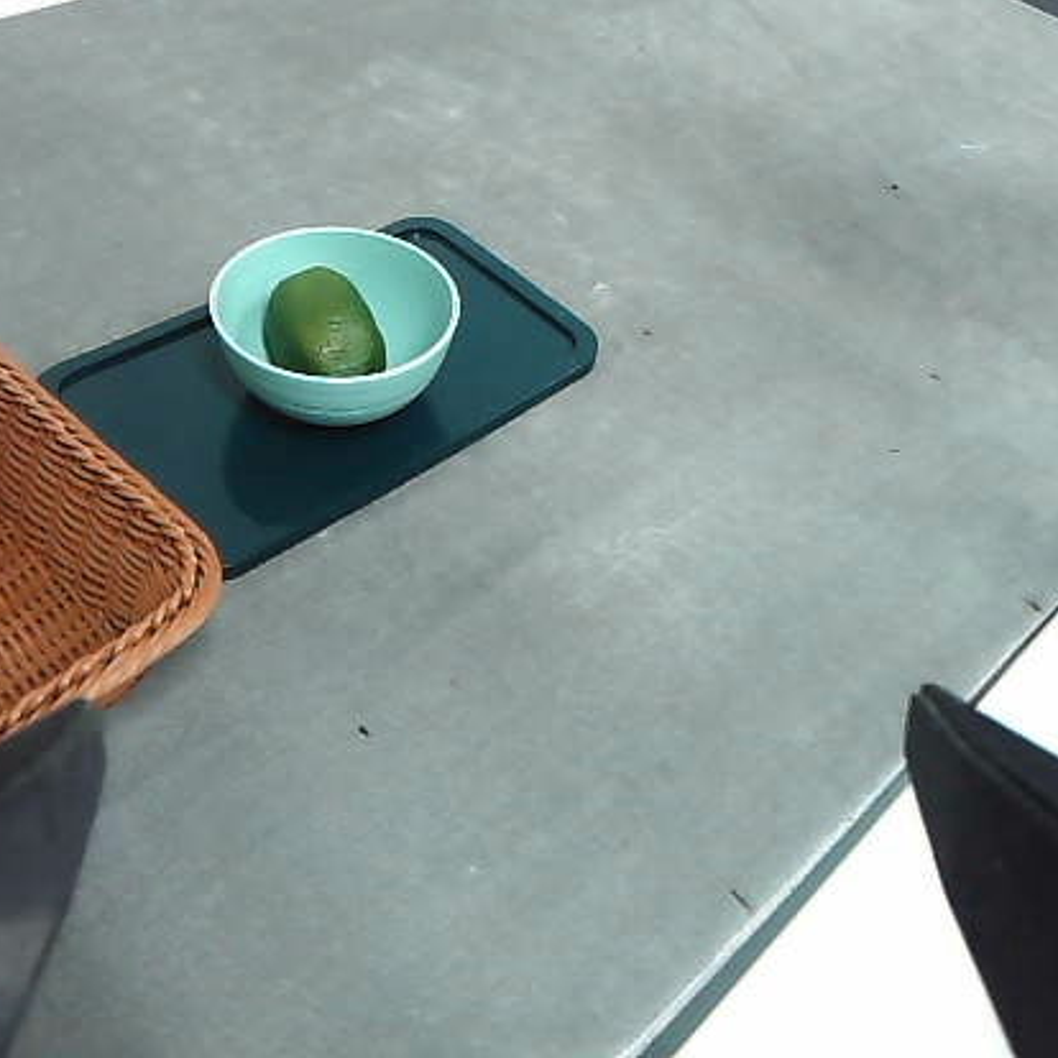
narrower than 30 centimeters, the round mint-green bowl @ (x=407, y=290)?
Yes

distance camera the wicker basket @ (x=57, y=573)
The photo places the wicker basket @ (x=57, y=573) at a depth of 49.3 centimeters.

